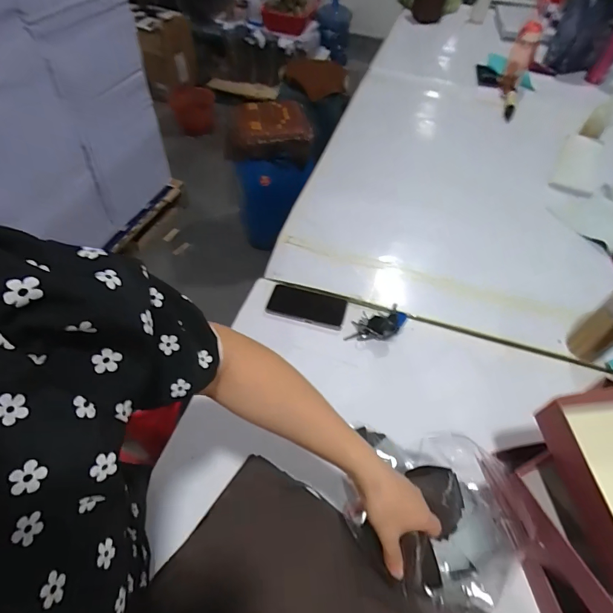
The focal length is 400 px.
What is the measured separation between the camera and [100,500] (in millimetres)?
249

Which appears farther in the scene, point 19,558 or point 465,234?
point 465,234

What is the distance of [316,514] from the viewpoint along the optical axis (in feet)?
1.801

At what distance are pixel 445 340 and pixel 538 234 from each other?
0.657 m

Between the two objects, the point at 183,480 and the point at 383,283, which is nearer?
the point at 183,480

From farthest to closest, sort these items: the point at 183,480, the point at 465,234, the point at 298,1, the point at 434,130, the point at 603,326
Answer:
1. the point at 298,1
2. the point at 434,130
3. the point at 465,234
4. the point at 603,326
5. the point at 183,480

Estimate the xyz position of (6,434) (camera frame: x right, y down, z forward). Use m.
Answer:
(-0.148, 0.063, 0.195)

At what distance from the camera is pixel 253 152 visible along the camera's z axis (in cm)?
169.6

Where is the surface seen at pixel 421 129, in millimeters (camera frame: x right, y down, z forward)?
(398, -613, 1367)

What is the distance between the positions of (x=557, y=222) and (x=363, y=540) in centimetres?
111.4

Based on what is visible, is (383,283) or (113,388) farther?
(383,283)

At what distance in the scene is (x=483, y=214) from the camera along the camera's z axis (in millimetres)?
1285

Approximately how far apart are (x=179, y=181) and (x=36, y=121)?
0.855m

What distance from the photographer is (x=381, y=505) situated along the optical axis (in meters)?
0.427

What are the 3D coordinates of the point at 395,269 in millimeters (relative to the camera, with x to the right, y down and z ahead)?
(220, -92, 975)

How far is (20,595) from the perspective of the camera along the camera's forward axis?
204 millimetres

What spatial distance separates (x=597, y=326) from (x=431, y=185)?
65.3cm

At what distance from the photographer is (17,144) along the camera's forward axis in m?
1.341

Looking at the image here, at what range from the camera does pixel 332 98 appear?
208.6 cm

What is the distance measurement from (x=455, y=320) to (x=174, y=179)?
5.802ft

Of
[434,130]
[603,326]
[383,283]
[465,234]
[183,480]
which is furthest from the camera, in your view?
[434,130]

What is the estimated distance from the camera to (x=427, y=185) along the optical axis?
122.2 centimetres

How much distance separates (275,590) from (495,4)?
2.870m
